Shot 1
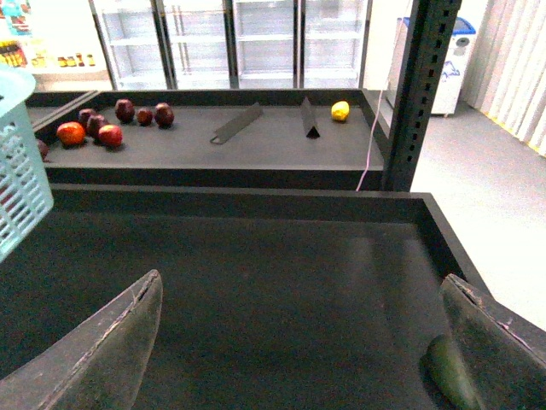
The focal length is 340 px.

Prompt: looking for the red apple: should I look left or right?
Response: left

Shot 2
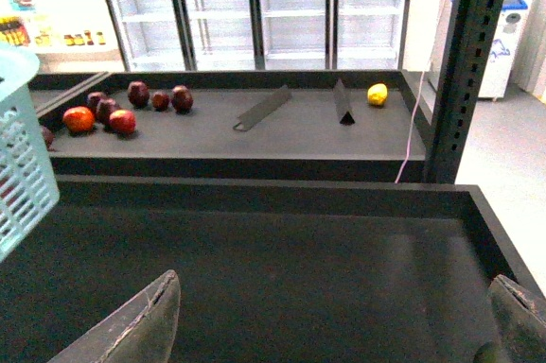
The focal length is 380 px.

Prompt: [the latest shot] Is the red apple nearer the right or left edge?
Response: left

